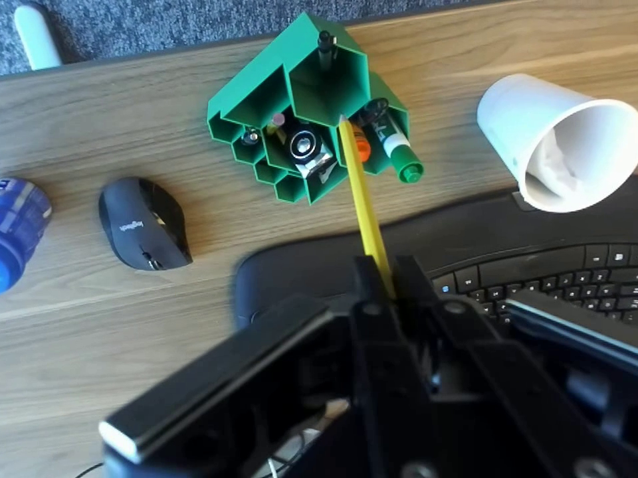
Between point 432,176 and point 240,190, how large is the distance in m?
0.183

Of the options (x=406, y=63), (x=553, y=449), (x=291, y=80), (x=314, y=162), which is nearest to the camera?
(x=553, y=449)

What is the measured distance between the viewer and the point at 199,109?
403 mm

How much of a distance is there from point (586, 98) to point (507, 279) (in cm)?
21.6

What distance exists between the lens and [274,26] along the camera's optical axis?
1.091 m

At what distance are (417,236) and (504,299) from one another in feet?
0.389

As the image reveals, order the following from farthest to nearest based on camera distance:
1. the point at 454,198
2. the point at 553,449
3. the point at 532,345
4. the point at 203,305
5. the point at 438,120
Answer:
the point at 203,305 → the point at 454,198 → the point at 438,120 → the point at 532,345 → the point at 553,449

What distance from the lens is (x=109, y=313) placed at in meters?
0.517

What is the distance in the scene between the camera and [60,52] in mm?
1042

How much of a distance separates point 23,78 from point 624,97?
0.512m

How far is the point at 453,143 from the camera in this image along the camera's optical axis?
0.454 meters

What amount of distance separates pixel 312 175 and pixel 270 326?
0.264m

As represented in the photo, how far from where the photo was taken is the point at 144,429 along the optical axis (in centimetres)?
8.6

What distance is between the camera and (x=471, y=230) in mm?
485

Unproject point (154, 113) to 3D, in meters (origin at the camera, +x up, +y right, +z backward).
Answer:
(0.104, -0.136, -0.399)

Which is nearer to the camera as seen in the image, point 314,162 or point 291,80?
point 291,80

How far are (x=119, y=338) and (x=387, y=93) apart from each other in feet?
1.301

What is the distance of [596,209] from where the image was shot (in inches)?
19.34

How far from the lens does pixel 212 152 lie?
0.426 metres

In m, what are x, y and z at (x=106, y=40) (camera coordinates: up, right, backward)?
(0.434, -0.466, -1.051)

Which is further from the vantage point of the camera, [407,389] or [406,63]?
[406,63]

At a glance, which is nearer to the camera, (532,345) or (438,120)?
(532,345)

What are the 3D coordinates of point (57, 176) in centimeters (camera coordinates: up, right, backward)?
(5.5, -22.8, -41.7)
